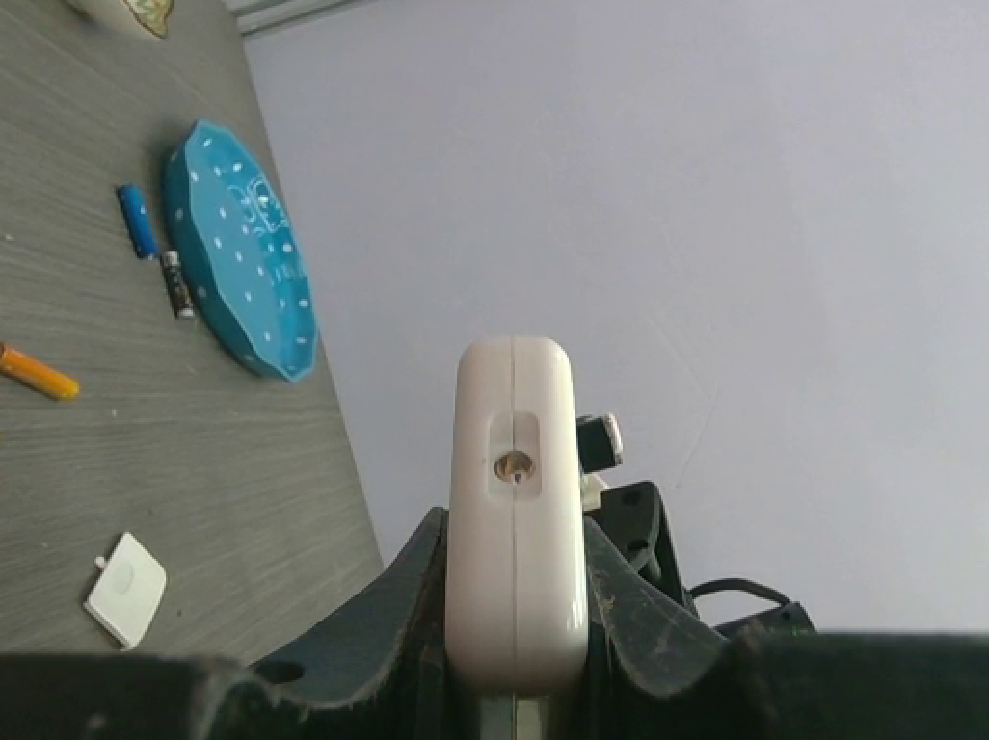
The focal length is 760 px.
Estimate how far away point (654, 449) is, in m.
0.771
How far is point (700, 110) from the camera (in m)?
0.760
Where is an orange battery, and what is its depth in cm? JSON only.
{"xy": [0, 357], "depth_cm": 30.1}
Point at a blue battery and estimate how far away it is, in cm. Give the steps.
Location: (130, 195)
Edge pixels: (127, 186), (149, 258)
Apparent size = sqrt((149 - 127)**2 + (258 - 186)**2) = 75 px
Real size ~ 4.3 cm
Depth = focal length * real size / apparent size = 760 * 4.3 / 75 = 43.6 cm
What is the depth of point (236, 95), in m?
0.695
